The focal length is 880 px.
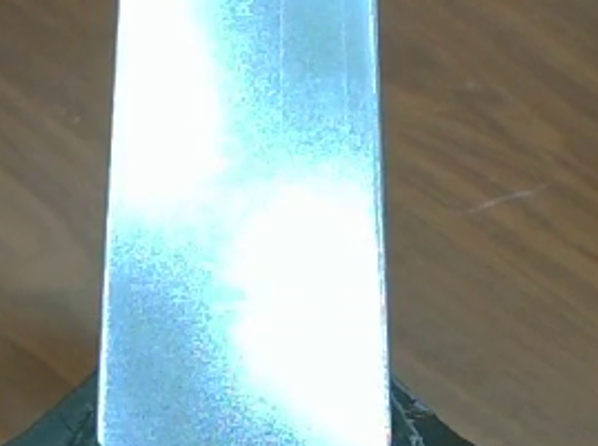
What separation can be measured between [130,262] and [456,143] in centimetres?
34.0

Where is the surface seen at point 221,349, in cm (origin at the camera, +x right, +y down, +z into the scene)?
(-1.0, 1.6, 11.2)

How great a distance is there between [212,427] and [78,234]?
1.057 feet

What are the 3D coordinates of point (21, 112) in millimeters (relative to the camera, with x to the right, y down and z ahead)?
(-143, -57, 447)

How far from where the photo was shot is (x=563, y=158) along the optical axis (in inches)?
17.07

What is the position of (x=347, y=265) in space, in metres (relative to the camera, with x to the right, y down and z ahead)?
(0.006, 0.006, 0.117)

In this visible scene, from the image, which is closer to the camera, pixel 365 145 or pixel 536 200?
pixel 365 145

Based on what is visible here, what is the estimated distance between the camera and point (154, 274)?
4.55 inches

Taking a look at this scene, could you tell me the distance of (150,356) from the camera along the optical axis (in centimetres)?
11.2

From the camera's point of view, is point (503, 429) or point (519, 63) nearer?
point (503, 429)

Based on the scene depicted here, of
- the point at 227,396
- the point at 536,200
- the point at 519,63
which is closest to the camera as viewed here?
the point at 227,396

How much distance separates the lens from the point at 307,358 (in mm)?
112

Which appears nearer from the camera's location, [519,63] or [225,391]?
[225,391]

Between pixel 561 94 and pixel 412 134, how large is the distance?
7.9cm

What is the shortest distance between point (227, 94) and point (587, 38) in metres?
0.384

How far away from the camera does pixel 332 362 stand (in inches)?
4.42

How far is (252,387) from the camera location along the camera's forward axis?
0.111 m

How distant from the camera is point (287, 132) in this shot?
0.123 metres

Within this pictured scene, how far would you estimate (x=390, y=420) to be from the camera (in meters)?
0.110

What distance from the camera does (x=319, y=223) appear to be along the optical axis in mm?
119

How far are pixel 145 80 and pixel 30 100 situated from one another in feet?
1.143

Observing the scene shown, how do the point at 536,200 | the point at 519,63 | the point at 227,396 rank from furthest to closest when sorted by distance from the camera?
the point at 519,63, the point at 536,200, the point at 227,396
